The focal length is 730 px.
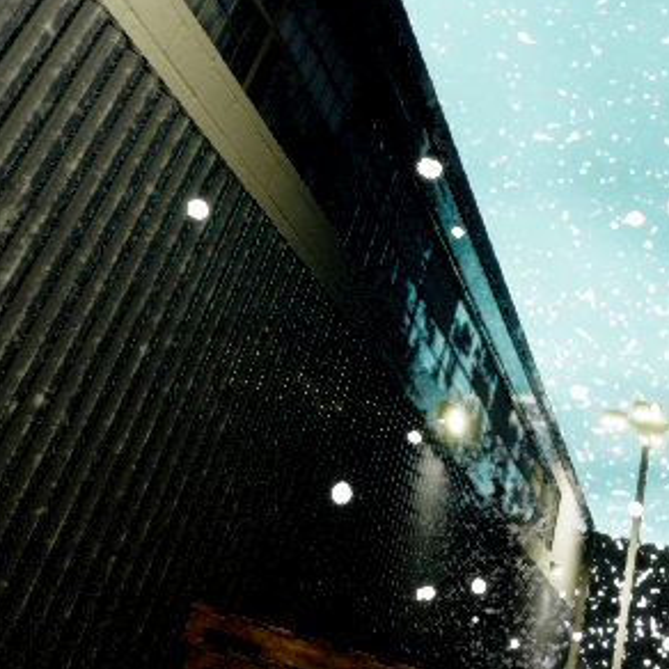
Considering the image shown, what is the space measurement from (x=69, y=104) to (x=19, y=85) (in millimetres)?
288

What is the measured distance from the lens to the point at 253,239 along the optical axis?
5.33 meters

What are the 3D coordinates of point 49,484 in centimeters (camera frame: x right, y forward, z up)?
(-143, 405, -76)

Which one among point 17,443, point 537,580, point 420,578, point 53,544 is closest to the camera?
point 17,443

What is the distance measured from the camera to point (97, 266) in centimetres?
414

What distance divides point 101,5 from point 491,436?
31.1 ft

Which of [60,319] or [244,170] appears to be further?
[244,170]

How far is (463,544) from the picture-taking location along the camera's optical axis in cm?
1067

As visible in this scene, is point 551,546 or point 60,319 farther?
point 551,546

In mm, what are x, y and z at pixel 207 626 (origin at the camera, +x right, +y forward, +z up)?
(-785, 5030, -1896)

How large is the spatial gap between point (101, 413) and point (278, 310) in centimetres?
177

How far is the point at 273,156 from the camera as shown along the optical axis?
17.8 feet

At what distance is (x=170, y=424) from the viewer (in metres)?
4.81

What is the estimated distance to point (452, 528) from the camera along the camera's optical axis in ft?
33.2

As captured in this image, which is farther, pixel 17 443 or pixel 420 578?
pixel 420 578

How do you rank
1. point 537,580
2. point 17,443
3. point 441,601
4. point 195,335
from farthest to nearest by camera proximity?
point 537,580
point 441,601
point 195,335
point 17,443

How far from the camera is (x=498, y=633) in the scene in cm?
1310

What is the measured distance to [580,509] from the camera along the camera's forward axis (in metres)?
20.4

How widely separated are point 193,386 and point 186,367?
0.15 metres

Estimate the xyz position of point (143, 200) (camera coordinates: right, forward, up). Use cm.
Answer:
(-106, 436, 78)

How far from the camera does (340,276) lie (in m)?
6.51

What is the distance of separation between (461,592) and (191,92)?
28.3 ft

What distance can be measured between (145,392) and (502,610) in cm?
1070
